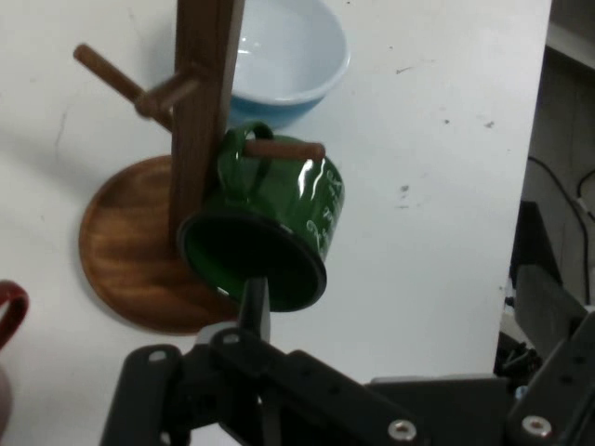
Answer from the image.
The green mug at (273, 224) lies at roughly 0.302m from the camera.
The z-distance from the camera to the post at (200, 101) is 0.274m.
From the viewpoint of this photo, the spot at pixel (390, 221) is 0.488m away.
